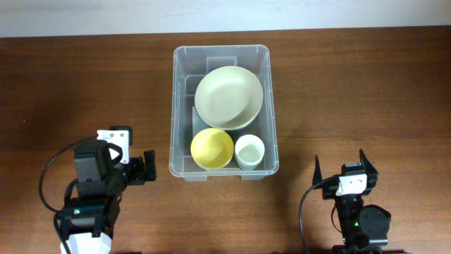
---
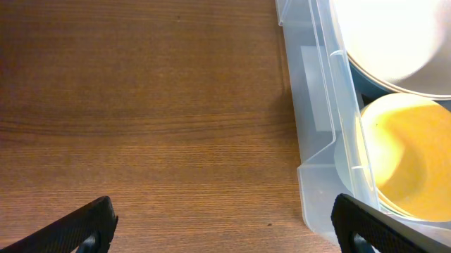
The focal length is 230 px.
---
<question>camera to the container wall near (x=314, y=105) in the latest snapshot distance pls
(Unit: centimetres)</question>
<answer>Roughly 29.7 cm.</answer>
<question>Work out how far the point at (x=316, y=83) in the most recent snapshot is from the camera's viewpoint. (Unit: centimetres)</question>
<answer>Roughly 30.8 cm.</answer>
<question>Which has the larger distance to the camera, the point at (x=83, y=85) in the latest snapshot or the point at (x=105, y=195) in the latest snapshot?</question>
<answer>The point at (x=83, y=85) in the latest snapshot.</answer>
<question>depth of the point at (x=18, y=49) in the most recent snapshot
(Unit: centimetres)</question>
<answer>Roughly 29.3 cm.</answer>
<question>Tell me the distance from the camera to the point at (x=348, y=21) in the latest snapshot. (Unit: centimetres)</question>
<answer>Roughly 31.0 cm.</answer>
